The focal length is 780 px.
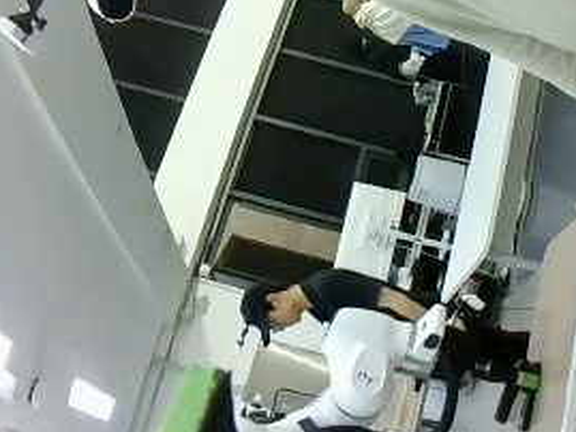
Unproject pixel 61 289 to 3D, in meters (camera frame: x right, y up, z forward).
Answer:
(-1.097, -0.365, 3.639)

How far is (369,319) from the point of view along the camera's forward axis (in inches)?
48.52

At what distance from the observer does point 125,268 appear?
445.5 cm

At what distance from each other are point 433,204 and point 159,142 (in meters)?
2.019

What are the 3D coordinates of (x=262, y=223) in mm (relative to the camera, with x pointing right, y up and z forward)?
(-199, -59, 5942)

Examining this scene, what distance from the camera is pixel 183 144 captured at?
5.597 m

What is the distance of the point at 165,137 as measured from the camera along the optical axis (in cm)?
559.6

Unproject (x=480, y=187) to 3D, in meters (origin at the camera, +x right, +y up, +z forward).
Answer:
(0.588, 0.085, 2.324)

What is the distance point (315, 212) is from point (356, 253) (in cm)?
81.1

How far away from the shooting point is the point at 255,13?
18.366 ft

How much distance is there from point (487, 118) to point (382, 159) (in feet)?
10.953

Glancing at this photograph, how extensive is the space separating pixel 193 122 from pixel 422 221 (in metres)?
1.792

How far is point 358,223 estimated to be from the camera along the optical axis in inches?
207.40

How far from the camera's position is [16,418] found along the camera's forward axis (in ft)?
11.039

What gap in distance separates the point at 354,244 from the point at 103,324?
5.886 ft

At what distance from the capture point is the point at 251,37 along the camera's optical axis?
18.368ft

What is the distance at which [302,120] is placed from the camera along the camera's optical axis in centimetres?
586.2
